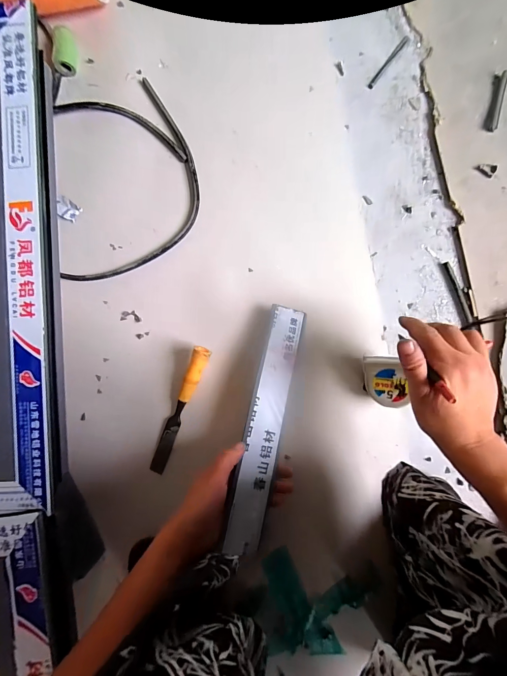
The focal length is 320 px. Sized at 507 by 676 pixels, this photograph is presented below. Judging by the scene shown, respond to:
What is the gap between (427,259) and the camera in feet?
1.548

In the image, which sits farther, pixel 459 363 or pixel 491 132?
pixel 491 132

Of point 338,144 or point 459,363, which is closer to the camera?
point 459,363

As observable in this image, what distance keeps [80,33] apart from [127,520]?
741 millimetres

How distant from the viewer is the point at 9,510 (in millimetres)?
351

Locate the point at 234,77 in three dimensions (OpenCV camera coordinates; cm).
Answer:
(-2.9, -40.2, 50.2)

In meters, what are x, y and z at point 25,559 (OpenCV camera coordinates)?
(-0.235, 0.228, 0.335)

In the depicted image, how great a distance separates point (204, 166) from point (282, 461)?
44.5 cm

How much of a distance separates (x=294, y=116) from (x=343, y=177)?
118mm

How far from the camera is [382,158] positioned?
482mm

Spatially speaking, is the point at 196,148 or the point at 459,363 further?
the point at 196,148

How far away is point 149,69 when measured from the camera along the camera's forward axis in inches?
19.62

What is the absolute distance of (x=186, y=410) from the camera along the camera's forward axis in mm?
472

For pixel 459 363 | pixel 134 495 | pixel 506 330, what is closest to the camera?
pixel 459 363

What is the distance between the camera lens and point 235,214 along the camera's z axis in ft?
1.586

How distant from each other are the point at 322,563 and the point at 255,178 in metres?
0.562

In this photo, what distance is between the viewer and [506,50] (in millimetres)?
472

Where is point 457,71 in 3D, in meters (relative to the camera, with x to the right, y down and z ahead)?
(0.299, -0.392, 0.477)

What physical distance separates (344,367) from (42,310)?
387mm

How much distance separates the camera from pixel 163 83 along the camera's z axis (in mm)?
498

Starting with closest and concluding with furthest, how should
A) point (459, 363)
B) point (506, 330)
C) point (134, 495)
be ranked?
point (459, 363), point (506, 330), point (134, 495)

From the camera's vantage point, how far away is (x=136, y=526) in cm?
49.2

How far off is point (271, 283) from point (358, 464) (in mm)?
291
